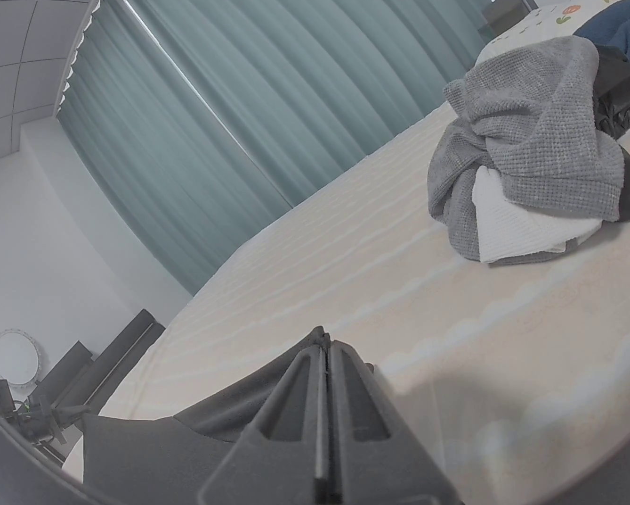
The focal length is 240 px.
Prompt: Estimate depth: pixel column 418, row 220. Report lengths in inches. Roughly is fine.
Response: Roughly 13 in

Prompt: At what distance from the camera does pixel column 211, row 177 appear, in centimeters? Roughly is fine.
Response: Roughly 166 cm

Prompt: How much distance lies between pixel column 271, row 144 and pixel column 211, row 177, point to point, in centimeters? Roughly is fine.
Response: Roughly 55 cm

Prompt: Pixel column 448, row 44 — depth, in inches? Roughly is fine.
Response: Roughly 37 in

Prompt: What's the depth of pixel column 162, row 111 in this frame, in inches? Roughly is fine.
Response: Roughly 56 in

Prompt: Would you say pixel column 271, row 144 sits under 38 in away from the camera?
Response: No

